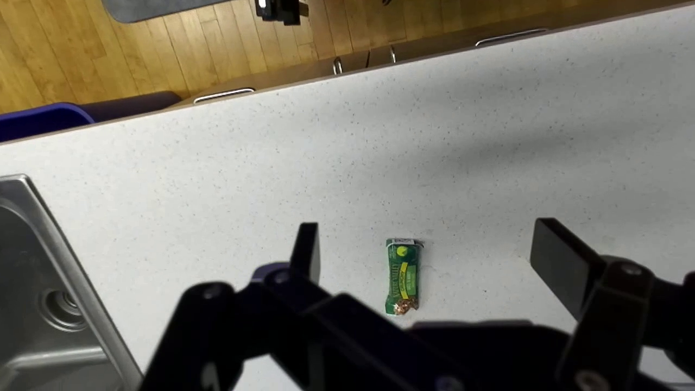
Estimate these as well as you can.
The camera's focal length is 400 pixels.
What's the distance to the spot at (554, 204) from the camera position? Answer: Roughly 52.8 cm from the viewpoint.
How much depth separates the spot at (619, 24) from the spot at (56, 23)? Answer: 99.0 cm.
Estimate the camera's range to the spot at (29, 246). Answer: 66.9 cm or so.
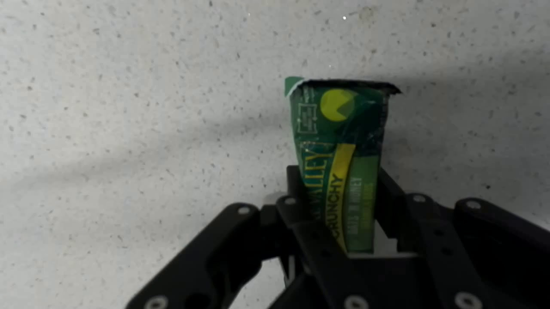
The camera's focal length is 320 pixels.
What's the distance to the spot at (405, 37) from the camera position? Answer: Roughly 16.6 cm from the viewpoint.
Estimate the camera's range to the spot at (50, 89). Answer: 18.6 cm or so.
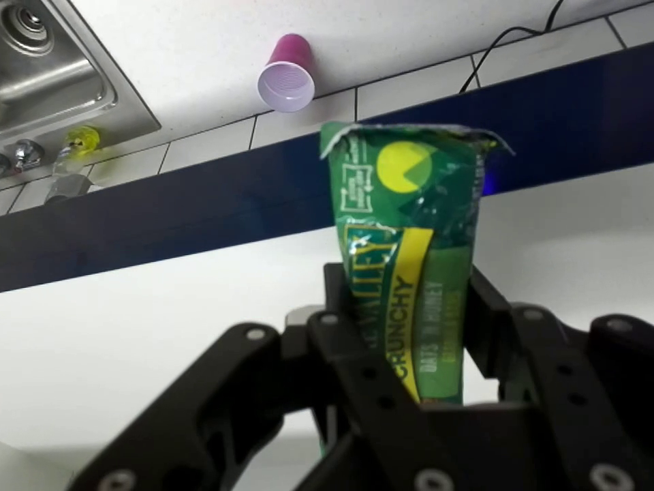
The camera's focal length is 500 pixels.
What's the distance to the spot at (507, 376) from the camera position? Answer: Roughly 12.0 cm from the viewpoint.
Estimate the camera's range to the spot at (152, 93). Answer: 93.9 cm or so.
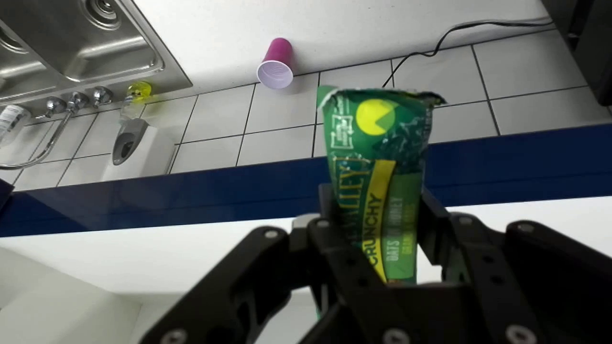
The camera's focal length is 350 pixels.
What's the distance to the spot at (306, 156) from the camera position? Answer: Roughly 82.0 cm from the viewpoint.
Estimate the camera's range to the spot at (278, 131). Answer: 89.8 cm or so.
